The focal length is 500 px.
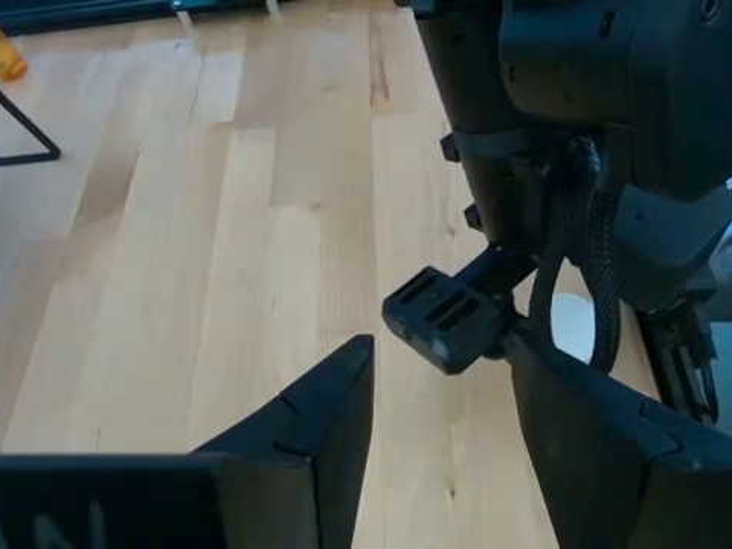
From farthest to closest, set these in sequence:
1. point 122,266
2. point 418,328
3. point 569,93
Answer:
point 122,266 → point 418,328 → point 569,93

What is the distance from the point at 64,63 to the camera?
602 millimetres

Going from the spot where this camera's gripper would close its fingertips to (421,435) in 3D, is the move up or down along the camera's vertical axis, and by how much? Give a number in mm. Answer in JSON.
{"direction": "down", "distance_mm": 90}

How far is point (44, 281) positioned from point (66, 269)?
0.065 feet

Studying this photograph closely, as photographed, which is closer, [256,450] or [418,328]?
[256,450]

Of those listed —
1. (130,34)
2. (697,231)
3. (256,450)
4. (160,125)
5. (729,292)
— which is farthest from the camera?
(729,292)

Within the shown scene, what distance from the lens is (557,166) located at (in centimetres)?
18.9

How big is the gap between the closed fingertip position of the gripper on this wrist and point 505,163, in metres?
0.113

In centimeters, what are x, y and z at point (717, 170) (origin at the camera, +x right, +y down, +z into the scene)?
(8.8, -2.6, 11.7)

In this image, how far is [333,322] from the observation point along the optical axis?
38.6 cm

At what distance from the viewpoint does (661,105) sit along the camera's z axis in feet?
0.353

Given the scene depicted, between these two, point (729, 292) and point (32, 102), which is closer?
point (32, 102)

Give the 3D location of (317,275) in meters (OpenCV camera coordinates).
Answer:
(-0.039, 0.001, 0.410)

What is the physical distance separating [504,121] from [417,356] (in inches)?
8.43

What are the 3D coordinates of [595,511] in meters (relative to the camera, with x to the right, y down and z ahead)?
(0.032, 0.033, 0.066)

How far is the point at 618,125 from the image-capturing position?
0.119 meters

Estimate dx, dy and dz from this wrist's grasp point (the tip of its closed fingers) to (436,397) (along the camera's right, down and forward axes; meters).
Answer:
(0.033, 0.067, 0.237)

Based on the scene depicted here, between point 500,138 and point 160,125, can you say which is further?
point 160,125

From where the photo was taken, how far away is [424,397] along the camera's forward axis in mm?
347

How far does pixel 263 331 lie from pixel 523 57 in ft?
0.998

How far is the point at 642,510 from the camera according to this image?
0.055 meters

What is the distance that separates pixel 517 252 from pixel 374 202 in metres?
0.228

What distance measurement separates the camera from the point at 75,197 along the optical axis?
0.492m

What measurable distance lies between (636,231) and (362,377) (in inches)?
5.51

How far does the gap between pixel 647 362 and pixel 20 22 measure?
0.785 meters

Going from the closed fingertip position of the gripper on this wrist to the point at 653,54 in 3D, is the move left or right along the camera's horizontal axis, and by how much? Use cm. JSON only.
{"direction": "right", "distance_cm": 4.5}

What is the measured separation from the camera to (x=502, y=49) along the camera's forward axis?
0.142m
